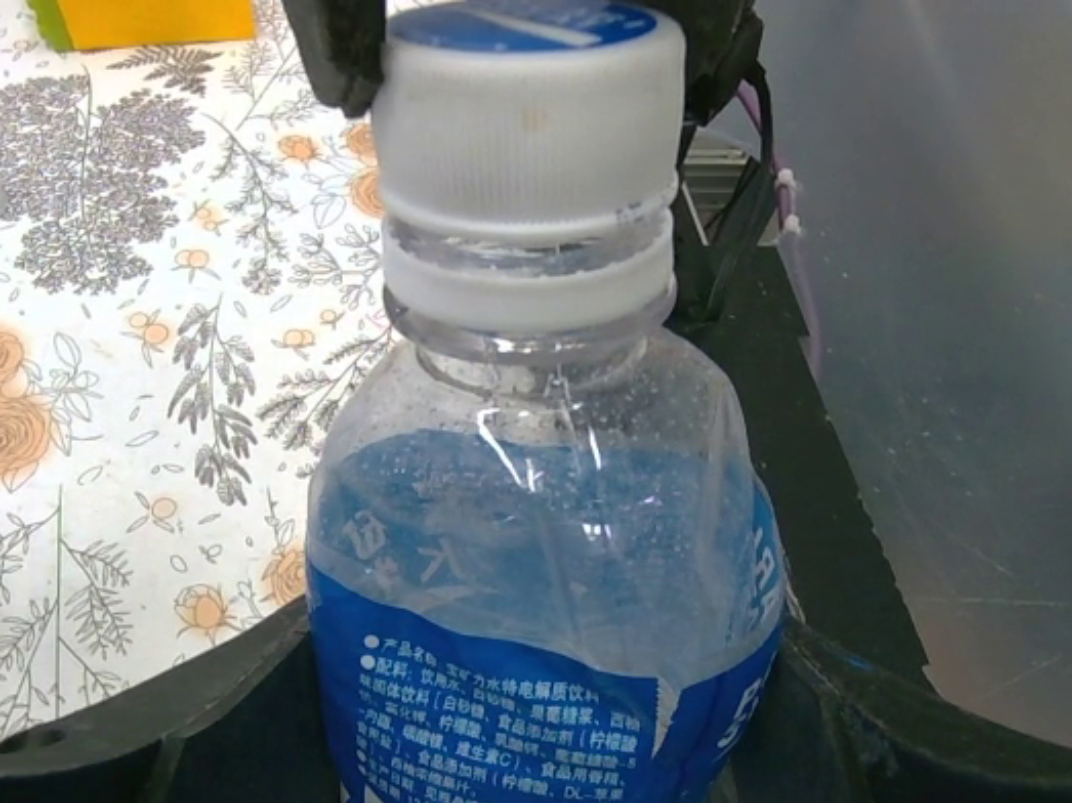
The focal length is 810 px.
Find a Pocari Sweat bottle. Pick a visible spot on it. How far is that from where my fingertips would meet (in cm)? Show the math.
Where the fingertips would meet: at (542, 596), depth ≈ 14.9 cm
Pocari Sweat bottle: at (550, 564), depth ≈ 8.9 cm
Forward = object depth - fingertip depth = 8.9 - 14.9 = -6.0 cm
Right of the fingertips ≈ 0.1 cm
Down from the fingertips ≈ -1.1 cm
Total distance = √(forward² + right² + down²) = √((-6.0)² + 0.1² + (-1.1)²) = 6.1 cm
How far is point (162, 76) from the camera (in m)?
0.437
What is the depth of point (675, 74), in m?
0.073
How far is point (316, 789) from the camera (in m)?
0.117
